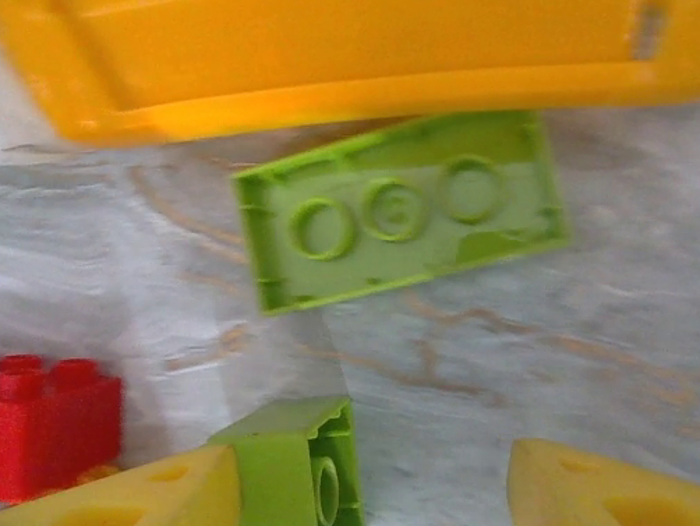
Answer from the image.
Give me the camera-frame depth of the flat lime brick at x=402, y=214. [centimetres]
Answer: 11
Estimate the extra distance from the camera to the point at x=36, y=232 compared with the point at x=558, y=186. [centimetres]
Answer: 3
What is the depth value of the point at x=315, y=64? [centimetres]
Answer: 9
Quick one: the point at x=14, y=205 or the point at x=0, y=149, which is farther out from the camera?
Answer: point at x=14, y=205
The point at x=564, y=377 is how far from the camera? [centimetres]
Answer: 11
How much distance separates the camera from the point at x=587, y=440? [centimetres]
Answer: 11
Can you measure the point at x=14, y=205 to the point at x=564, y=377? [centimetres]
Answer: 14
